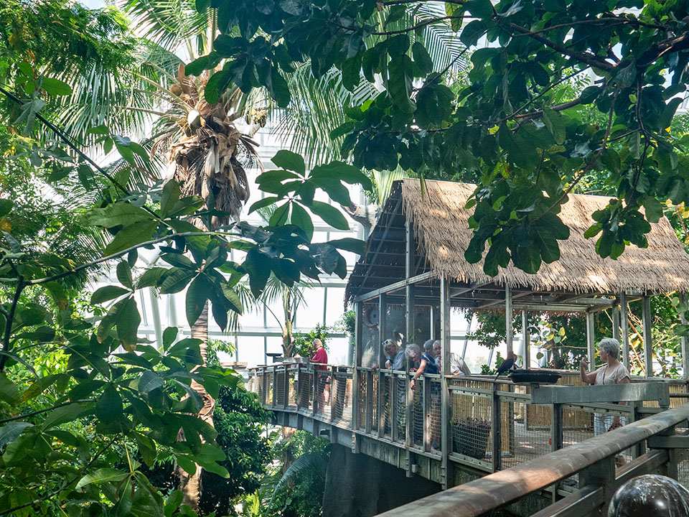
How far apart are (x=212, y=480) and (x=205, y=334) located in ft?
10.6

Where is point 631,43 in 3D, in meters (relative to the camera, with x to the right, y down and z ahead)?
(1.17, -0.88, 2.54)

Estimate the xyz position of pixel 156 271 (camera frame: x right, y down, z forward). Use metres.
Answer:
(-0.45, 0.03, 1.50)

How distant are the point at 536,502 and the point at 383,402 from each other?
348 centimetres

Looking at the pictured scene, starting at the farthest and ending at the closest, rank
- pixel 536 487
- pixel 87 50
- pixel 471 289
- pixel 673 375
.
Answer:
pixel 673 375, pixel 471 289, pixel 87 50, pixel 536 487

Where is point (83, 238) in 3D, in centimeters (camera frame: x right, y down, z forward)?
(-352, -27, 841)

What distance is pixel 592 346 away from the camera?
10320 millimetres

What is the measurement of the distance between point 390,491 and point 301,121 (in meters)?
6.18

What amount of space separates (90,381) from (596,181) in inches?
596

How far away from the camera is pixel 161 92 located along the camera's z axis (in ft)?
33.9

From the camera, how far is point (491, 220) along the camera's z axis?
2.68 meters

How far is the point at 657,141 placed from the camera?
267 cm

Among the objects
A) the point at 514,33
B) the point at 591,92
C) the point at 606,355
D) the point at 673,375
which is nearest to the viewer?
the point at 514,33

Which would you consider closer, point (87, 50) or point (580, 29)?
point (580, 29)

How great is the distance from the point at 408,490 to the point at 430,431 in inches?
110

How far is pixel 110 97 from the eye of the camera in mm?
8875

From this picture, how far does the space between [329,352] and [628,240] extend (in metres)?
22.3

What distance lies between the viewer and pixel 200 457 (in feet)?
5.78

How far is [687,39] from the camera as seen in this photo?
2.28 meters

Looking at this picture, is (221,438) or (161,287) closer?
(161,287)

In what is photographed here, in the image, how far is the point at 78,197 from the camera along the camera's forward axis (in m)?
8.49

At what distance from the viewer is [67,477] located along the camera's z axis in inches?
67.7

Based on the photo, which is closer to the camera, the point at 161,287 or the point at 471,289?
the point at 161,287
